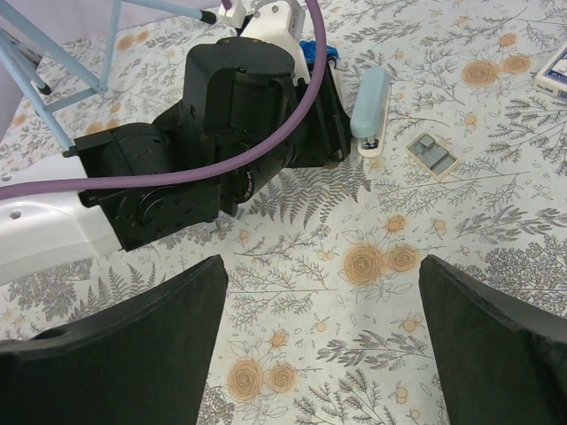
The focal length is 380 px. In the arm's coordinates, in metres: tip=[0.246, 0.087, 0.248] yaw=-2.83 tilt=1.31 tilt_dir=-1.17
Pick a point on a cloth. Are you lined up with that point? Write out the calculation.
Cloth: pixel (561, 216)
Spot straight below the gripper: (409, 336)
Error right in the image ≈ 0.153 m
Error up in the image ≈ 0.102 m
Image right, in the arm's axes = (cos(yaw), sin(yaw)) = (cos(-2.83), sin(-2.83)) = (-0.952, -0.307)
Image up, in the arm's axes = (-sin(yaw), cos(yaw)) = (0.307, -0.952)
Move = error right * image right + error up * image up = 0.153 * (-0.952, -0.307) + 0.102 * (0.307, -0.952) = (-0.114, -0.144) m
Goal = tip + move = (0.246, 0.087) + (-0.114, -0.144) = (0.132, -0.057) m
Length of the move = sqrt((-0.114)^2 + (-0.144)^2) = 0.184 m
Lined up (within 0.02 m)? 0.184 >= 0.02, so no
